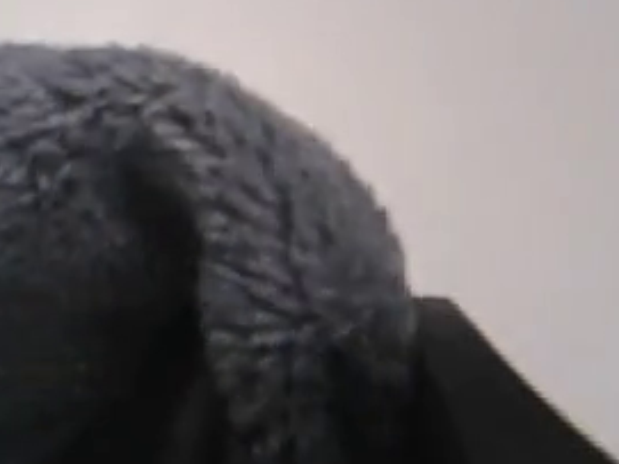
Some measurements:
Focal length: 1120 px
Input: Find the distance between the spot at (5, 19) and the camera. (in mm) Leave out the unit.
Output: 255
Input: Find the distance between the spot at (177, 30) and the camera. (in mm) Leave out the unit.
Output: 262
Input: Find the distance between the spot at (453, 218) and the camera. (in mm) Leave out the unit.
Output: 256
